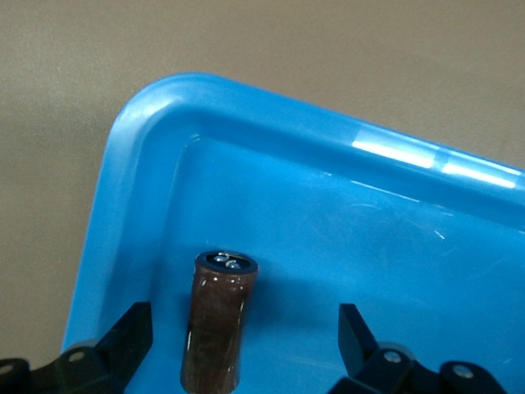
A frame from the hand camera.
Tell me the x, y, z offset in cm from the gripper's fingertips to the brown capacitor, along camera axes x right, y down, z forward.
(-0.7, -3.0, -2.8)
